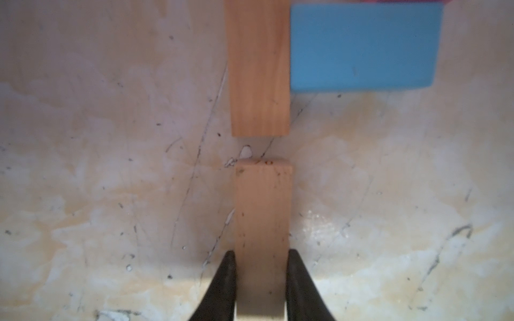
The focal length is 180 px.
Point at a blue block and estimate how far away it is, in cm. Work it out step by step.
Location: (361, 46)
Edge pixels: (290, 47), (438, 46)
Span in pixels = √((438 − 290)² + (47 − 46)²) = 148 px
Real span ≈ 5.7 cm
Distance from the camera = focal length × real span / span in pixels = 180 × 5.7 / 148 = 6.9 cm
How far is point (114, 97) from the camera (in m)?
0.083
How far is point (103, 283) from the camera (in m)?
0.101
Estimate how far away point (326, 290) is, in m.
0.106
